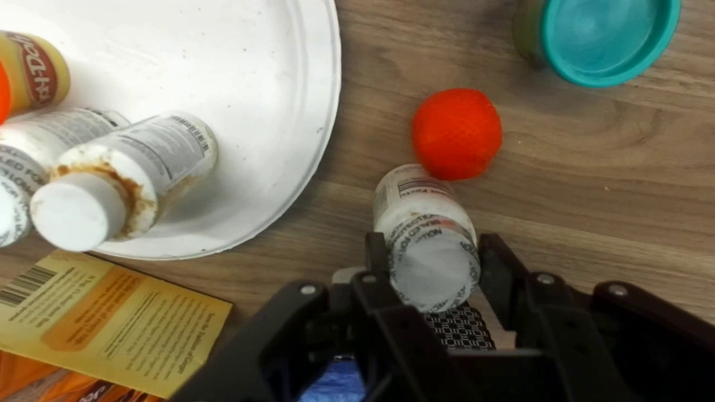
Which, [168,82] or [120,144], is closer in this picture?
[120,144]

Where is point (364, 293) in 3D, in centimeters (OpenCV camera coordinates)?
(0.2, 2.7, 11.7)

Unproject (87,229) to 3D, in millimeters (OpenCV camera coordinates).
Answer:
(-93, 10, 143)

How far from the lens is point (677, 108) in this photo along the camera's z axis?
22.1 cm

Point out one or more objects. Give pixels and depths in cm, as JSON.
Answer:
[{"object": "orange plushie", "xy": [457, 134], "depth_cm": 18.5}]

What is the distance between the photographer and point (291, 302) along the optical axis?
11.2 cm

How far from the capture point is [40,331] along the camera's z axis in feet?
0.650

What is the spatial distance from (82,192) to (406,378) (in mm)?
124

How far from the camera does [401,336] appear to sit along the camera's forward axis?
92 mm

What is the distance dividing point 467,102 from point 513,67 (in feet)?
0.155

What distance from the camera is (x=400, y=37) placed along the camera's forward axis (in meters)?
0.210

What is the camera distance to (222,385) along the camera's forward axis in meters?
0.084

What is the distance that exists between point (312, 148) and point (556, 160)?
0.137 meters

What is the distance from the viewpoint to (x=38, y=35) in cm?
21.0

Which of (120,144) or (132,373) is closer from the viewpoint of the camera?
(120,144)

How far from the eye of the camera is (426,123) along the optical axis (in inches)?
7.40

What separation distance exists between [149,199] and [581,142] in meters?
0.219

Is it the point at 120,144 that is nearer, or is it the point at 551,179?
the point at 120,144
